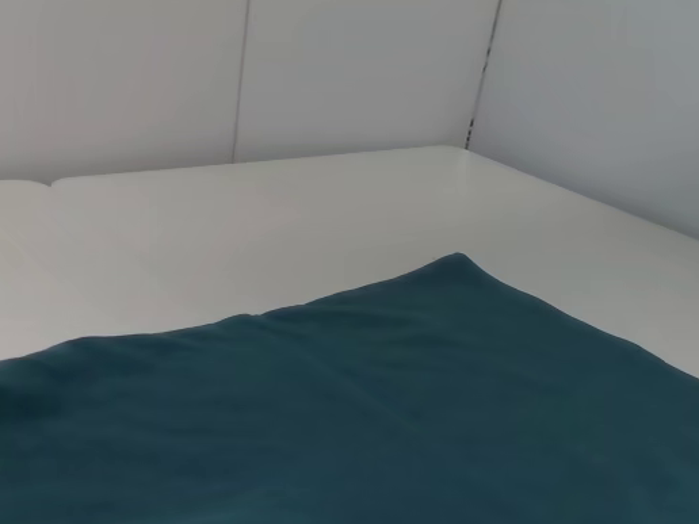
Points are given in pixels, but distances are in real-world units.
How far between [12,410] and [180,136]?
498 mm

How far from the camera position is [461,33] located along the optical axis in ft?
3.513

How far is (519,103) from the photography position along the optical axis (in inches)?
42.39

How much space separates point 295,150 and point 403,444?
583mm

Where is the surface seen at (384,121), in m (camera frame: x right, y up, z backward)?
(0.044, 0.180, -1.051)

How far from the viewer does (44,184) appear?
2.467 feet

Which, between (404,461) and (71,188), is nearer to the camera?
(404,461)

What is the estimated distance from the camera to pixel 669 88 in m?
0.922

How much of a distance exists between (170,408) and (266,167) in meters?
0.500

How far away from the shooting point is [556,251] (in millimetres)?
810

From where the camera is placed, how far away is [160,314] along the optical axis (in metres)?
0.557

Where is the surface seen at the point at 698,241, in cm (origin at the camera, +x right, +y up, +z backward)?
(38.3, 2.2, -90.8)

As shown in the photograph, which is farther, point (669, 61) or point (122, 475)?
point (669, 61)

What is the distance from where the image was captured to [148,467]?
40.2 centimetres

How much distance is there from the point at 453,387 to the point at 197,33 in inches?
19.57

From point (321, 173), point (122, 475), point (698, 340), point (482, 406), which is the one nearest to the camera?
point (122, 475)

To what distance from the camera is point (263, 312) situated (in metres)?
0.585

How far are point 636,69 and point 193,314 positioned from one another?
63.6 cm

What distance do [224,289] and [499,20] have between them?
65.2cm

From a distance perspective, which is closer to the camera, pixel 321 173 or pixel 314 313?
pixel 314 313

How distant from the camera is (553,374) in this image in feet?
1.853

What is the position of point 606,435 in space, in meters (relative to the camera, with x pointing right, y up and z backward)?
(0.157, -0.106, -0.504)

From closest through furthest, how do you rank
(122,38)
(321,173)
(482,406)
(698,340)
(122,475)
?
1. (122,475)
2. (482,406)
3. (698,340)
4. (122,38)
5. (321,173)
